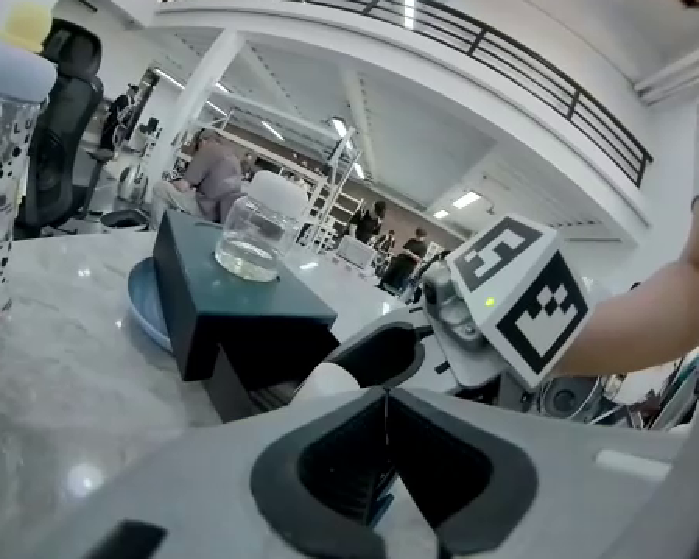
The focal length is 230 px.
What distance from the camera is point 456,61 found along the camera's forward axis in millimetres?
1558

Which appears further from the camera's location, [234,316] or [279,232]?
[279,232]

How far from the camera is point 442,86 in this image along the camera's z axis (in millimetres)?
1689

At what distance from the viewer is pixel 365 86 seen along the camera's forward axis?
2663mm

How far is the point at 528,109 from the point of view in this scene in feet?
4.945

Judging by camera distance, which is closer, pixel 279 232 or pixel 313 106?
pixel 279 232

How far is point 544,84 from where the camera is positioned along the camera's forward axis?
160.9 cm

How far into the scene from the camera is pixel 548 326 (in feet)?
0.324

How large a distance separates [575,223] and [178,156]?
18.602 ft

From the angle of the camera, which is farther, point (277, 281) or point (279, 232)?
point (277, 281)

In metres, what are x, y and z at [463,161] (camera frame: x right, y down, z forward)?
(1.747, -1.887, 3.177)

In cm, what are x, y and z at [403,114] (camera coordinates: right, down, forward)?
(71.6, -237.4, 287.4)

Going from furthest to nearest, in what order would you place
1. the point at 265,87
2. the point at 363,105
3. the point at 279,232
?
the point at 265,87 → the point at 363,105 → the point at 279,232

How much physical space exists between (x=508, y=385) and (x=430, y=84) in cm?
254.4

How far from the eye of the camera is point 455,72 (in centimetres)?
162.9

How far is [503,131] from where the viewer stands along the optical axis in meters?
1.672

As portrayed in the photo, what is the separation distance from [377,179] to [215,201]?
425.9 cm

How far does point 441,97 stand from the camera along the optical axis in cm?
174.7

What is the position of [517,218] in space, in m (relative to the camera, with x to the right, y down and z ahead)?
(0.107, -0.040, 0.125)

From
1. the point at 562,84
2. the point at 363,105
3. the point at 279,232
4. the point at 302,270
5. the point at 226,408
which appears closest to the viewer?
the point at 226,408

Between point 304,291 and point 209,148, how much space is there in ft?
6.497

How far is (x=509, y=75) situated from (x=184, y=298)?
326.9 cm

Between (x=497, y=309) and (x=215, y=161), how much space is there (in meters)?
2.117
